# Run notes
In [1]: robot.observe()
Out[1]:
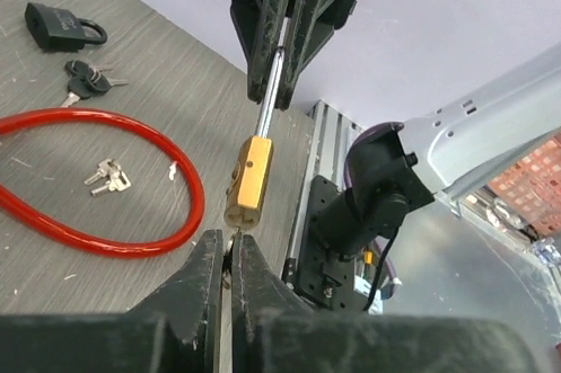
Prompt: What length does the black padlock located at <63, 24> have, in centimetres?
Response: 8.7cm

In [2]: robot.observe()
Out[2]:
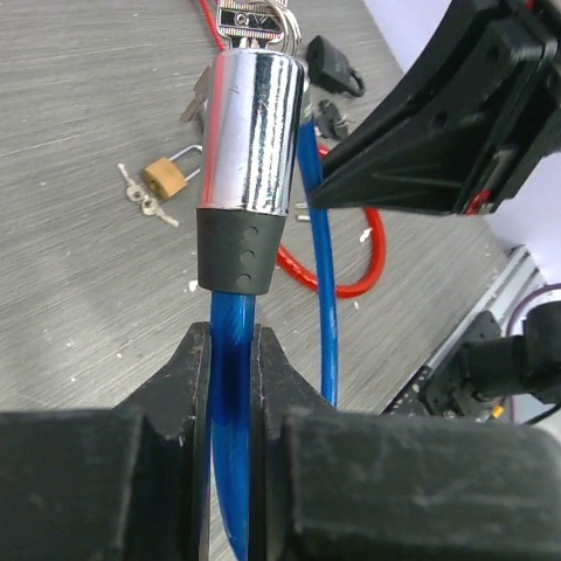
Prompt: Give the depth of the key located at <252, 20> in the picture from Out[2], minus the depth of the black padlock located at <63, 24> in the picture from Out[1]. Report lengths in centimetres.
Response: -36.7cm

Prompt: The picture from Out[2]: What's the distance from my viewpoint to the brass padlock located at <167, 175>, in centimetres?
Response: 36.4cm

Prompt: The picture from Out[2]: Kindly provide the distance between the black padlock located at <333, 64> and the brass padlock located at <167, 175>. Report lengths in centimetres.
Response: 29.0cm

